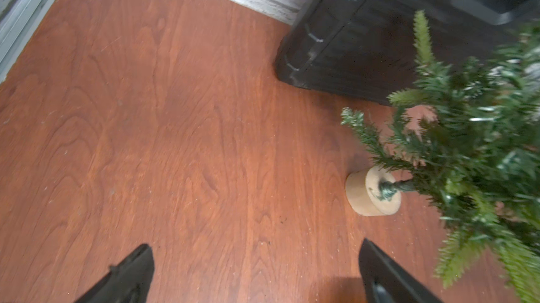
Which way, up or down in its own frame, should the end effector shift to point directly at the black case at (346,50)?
Up.
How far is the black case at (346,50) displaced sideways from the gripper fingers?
Right by 135 mm.
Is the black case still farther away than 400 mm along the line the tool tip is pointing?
No.
